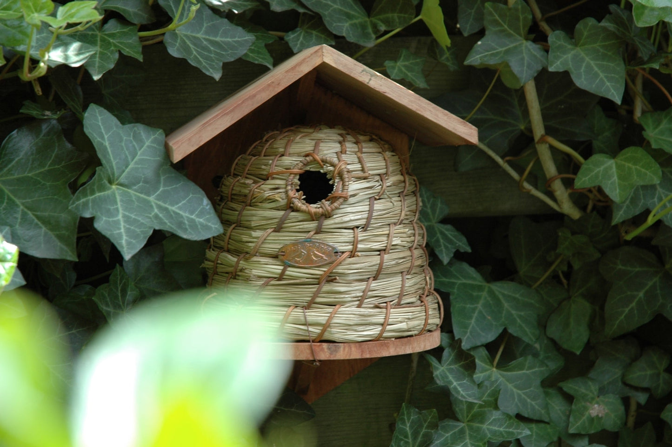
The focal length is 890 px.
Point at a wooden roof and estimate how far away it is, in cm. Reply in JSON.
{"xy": [338, 83], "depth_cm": 59.8}
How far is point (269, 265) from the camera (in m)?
0.56
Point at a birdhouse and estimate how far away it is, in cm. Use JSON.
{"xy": [322, 203], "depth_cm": 55.6}
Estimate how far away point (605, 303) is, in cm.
72.1
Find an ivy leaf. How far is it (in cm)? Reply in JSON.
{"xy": [139, 187], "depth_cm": 54.8}
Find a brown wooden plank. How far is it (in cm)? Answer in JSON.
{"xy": [357, 347], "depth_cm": 54.7}
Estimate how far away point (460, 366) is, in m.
0.66
